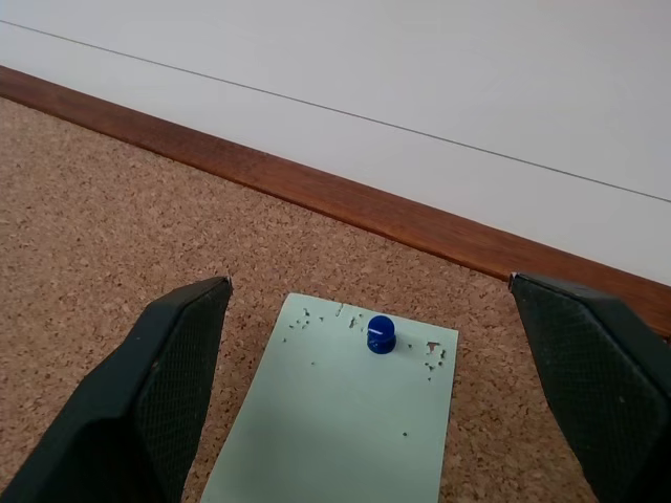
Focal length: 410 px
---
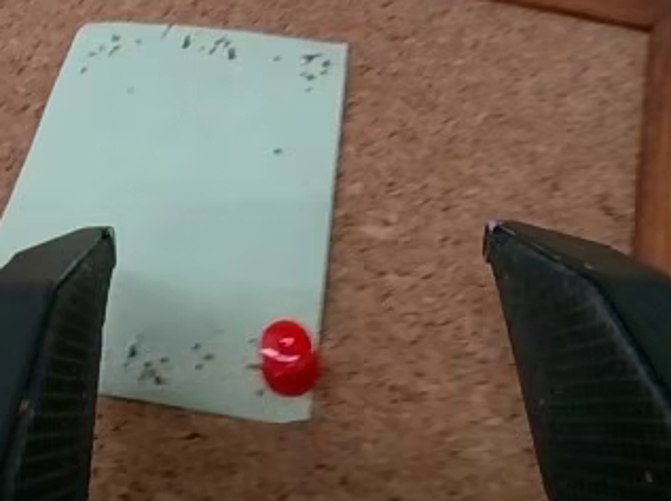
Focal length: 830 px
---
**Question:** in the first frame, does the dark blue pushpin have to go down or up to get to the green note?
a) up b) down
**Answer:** b)

